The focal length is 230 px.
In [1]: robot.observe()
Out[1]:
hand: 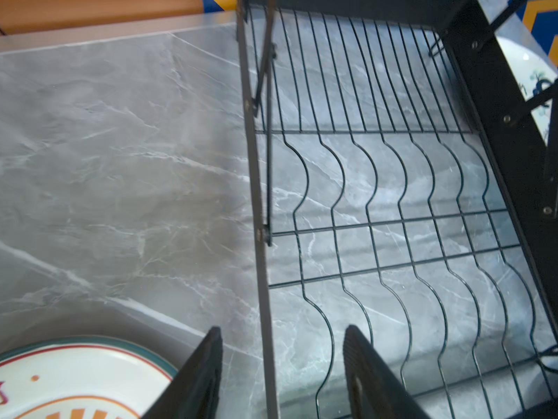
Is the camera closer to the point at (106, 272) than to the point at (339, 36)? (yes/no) yes
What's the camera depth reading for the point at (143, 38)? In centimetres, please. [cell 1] roughly 24.9 centimeters
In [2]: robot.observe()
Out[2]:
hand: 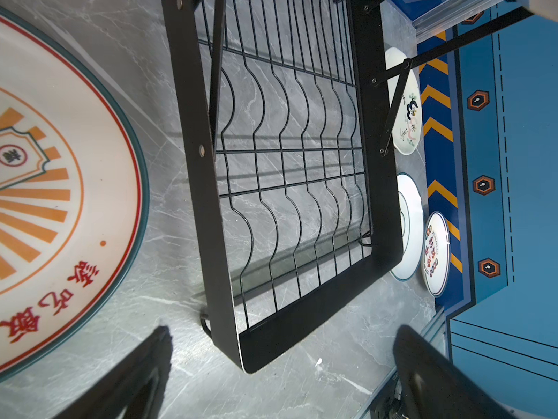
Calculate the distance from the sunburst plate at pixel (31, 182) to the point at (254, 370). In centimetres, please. roughly 19.0 centimeters
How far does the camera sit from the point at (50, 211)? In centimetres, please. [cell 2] roughly 15.9 centimeters
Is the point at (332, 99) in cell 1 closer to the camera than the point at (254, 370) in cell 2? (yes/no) no
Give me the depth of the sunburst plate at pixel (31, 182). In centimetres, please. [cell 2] roughly 15.4 centimeters
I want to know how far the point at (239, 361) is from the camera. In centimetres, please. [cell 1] roughly 18.5 centimeters
